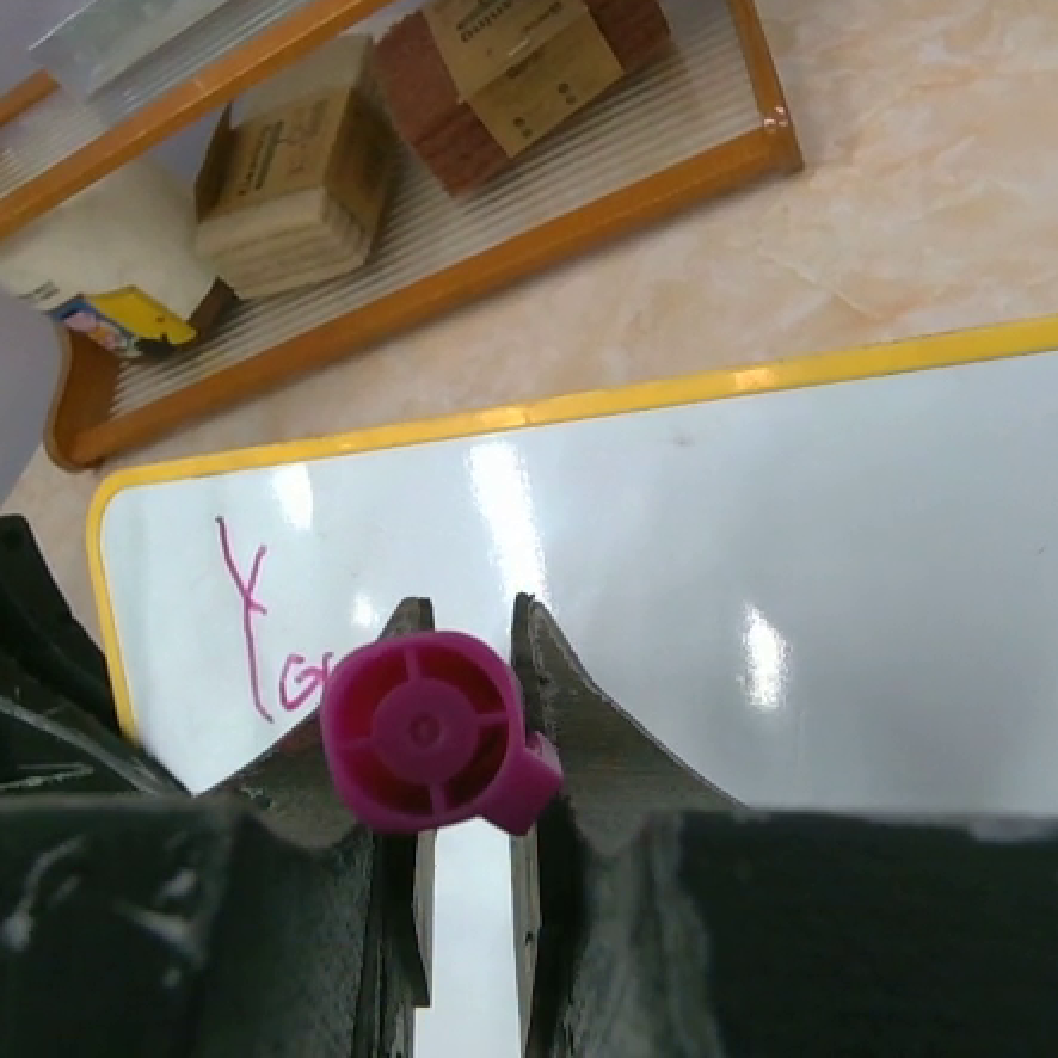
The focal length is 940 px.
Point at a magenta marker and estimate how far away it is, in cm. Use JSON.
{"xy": [423, 729], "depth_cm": 7.3}
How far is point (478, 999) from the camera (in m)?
0.239
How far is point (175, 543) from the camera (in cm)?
27.1
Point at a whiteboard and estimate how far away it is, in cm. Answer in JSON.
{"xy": [961, 586], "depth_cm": 16.2}
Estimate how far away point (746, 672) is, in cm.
18.5
